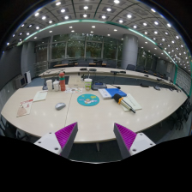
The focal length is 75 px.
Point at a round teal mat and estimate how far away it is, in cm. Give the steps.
Pixel: (88, 100)
Edges: (77, 99), (99, 99)
Span in pixels = 99 - 77 = 22 px
Real span ≈ 21.1 cm
Distance from the camera = focal length * real span / span in pixels = 75 * 21.1 / 22 = 71.9 cm
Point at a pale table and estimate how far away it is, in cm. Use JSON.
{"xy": [94, 120], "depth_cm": 50.7}
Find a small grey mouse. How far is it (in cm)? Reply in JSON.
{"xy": [60, 106], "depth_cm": 56.6}
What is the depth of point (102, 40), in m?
4.519
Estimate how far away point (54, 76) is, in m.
1.912
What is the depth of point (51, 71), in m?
1.979
